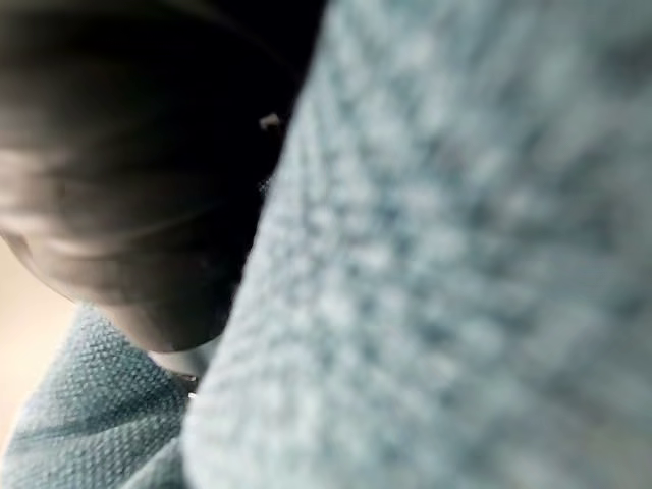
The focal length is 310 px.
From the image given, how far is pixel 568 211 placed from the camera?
0.031 m

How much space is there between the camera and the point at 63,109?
7.4 cm

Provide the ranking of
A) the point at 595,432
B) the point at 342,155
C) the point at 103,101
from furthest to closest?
the point at 103,101, the point at 342,155, the point at 595,432

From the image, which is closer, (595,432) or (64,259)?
(595,432)

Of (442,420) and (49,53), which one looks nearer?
(442,420)

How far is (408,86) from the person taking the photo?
0.123 feet

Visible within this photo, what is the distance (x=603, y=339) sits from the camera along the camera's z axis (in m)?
0.030

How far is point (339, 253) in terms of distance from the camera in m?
0.045

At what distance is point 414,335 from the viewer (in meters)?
0.037

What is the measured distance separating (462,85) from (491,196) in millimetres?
13

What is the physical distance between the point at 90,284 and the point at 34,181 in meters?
0.035

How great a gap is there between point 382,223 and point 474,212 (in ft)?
0.037

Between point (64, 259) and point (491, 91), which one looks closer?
point (491, 91)

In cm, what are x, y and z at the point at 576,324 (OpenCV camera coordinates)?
(2.5, 0.7, 3.1)

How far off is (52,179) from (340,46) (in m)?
0.090

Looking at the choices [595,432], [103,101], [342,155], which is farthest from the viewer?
[103,101]

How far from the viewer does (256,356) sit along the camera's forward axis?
0.159 feet

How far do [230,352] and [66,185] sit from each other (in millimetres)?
76

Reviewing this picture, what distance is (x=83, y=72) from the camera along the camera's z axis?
0.071 metres

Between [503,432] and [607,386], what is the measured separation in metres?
0.010

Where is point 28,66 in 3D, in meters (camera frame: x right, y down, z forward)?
(-0.066, -0.043, 0.068)

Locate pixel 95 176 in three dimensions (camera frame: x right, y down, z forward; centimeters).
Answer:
(-6.3, -2.3, 8.7)

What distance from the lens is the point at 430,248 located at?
0.122 feet
